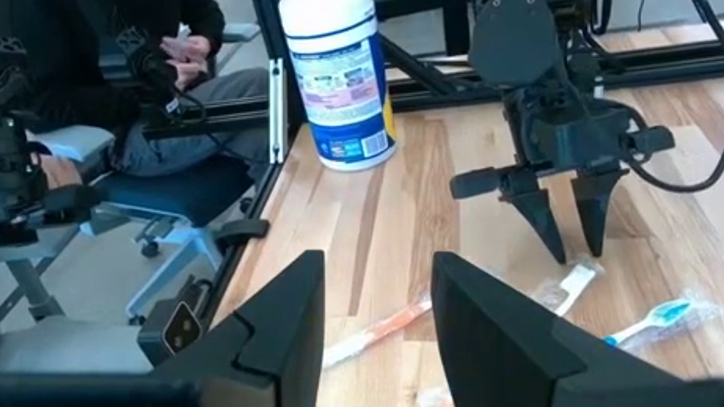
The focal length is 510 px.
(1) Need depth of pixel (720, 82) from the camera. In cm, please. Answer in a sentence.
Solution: It's about 65.6 cm away.
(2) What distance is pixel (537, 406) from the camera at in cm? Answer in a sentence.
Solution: I'd estimate 6.4 cm.
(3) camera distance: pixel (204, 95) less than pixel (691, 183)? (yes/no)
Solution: No
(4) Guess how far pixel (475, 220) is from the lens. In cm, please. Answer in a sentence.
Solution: Its depth is about 53.3 cm.
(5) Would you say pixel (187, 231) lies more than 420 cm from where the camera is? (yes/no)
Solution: No
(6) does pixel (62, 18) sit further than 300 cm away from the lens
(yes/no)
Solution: No
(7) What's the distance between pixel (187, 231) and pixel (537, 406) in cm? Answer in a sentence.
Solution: It comes to 182.3 cm.
